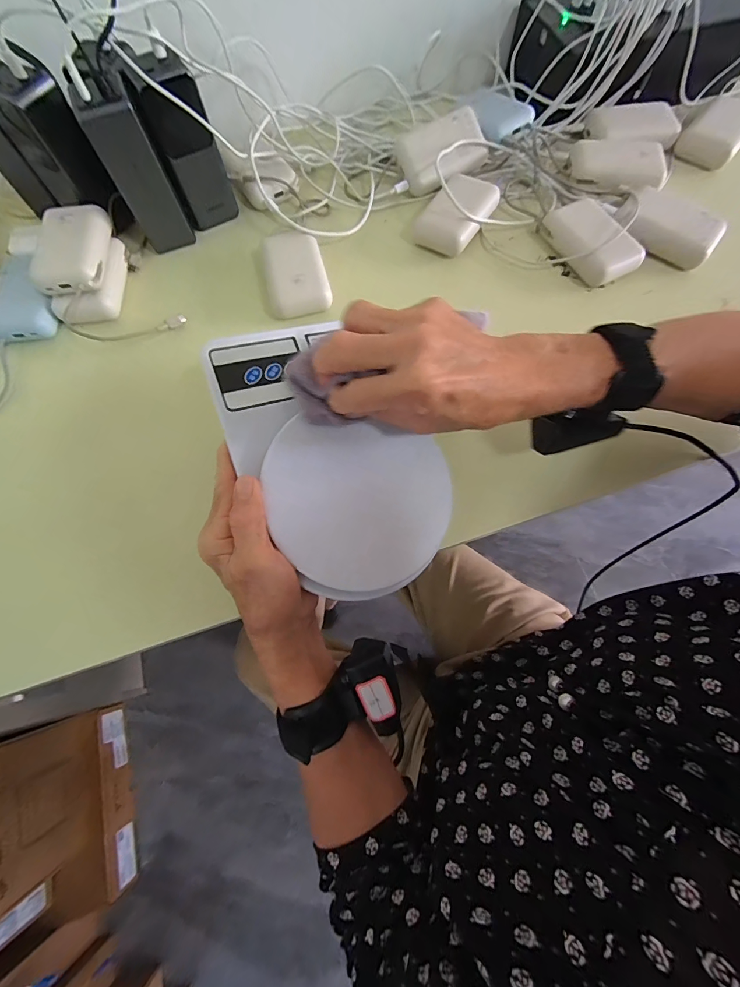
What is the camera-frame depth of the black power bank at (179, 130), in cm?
39.9
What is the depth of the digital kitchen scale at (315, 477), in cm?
28.2
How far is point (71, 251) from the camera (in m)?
0.374
